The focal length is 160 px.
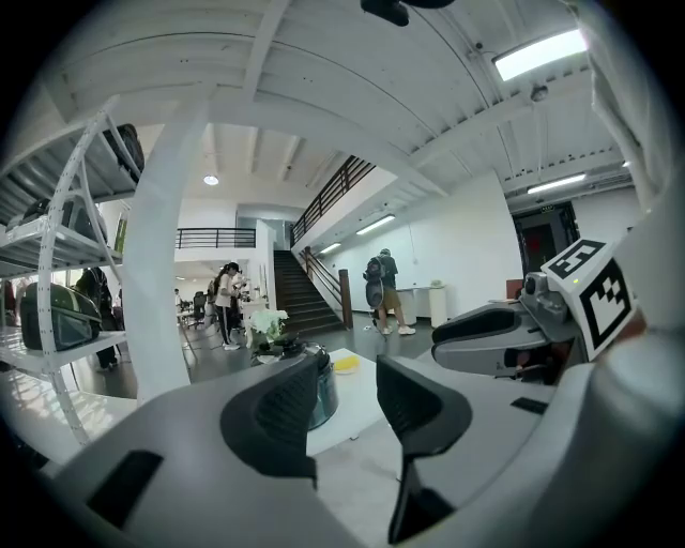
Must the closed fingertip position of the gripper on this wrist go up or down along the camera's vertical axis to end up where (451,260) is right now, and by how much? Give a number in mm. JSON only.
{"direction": "up", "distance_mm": 350}

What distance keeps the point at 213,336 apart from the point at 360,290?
165.69 inches

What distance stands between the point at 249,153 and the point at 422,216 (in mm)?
6434

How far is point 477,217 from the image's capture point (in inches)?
87.43

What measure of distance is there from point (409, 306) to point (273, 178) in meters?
7.91

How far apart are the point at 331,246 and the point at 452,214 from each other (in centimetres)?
355.5

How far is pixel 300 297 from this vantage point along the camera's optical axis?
4027mm

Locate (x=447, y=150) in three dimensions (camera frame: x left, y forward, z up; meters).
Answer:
(-1.261, 1.483, 1.552)

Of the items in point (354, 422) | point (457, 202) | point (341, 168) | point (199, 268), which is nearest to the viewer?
point (354, 422)

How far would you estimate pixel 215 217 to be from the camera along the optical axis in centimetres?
547.7

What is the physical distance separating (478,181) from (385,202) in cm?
186.0

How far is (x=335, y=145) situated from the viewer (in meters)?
1.44

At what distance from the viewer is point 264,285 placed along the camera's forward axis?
2.98 meters

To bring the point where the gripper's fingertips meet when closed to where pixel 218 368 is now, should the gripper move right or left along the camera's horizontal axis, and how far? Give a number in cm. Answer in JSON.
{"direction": "left", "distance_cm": 173.5}

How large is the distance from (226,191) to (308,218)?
4.27 m

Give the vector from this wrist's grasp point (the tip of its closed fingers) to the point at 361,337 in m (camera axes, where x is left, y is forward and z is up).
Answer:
(-0.273, 2.601, -1.016)

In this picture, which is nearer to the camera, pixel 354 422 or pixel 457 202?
pixel 354 422

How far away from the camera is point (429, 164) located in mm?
2030

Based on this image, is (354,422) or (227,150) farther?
(227,150)

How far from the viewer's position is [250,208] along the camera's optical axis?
667.1 centimetres

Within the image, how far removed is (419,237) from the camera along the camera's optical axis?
10.636 ft

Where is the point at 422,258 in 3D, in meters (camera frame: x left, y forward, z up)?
(-1.625, 3.209, 0.381)

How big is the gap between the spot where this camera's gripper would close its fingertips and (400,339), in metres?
2.59

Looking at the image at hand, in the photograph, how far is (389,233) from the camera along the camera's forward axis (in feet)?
12.88

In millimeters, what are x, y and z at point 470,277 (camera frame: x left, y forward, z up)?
(-2179, 2406, -21)

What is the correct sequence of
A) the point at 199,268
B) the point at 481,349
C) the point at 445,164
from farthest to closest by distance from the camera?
1. the point at 199,268
2. the point at 445,164
3. the point at 481,349

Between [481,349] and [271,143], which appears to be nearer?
[481,349]
